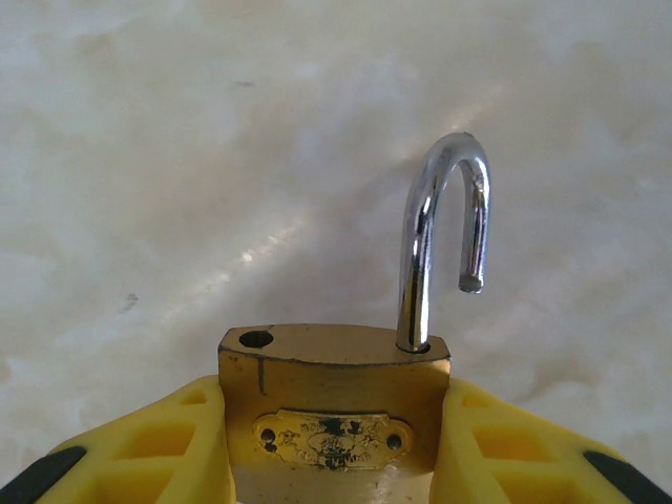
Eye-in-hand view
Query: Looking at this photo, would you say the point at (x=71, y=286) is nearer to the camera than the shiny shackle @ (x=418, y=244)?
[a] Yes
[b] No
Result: b
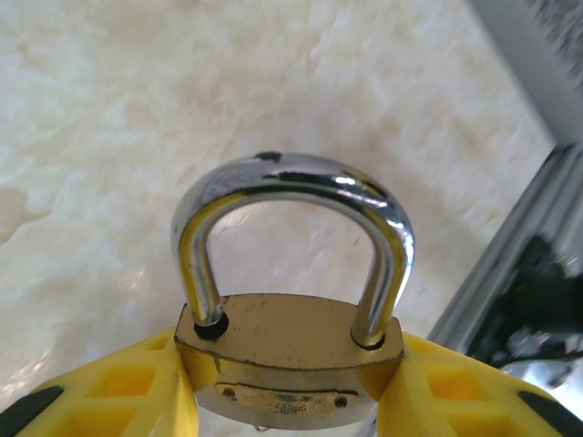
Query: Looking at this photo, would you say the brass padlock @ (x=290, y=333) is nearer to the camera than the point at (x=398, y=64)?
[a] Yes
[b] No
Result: a
